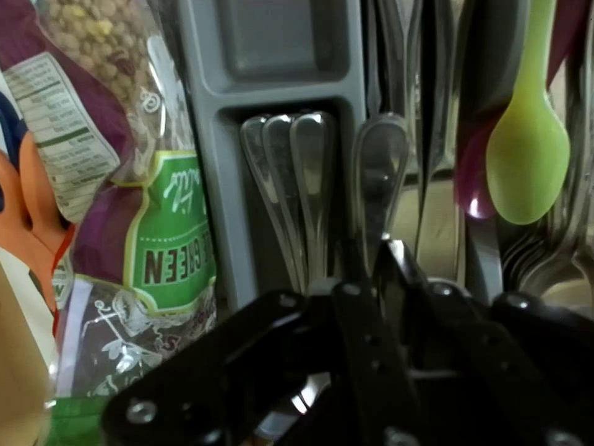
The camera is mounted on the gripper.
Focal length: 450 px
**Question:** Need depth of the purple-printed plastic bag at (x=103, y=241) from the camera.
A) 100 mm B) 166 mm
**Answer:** B

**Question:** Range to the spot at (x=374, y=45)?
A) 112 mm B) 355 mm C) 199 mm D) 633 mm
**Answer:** C

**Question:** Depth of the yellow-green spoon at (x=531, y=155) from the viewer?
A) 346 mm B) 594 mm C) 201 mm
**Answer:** C

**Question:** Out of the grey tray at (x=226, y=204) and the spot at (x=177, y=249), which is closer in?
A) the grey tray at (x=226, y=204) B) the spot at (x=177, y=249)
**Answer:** B

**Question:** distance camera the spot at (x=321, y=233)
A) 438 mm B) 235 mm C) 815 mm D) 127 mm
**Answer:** B

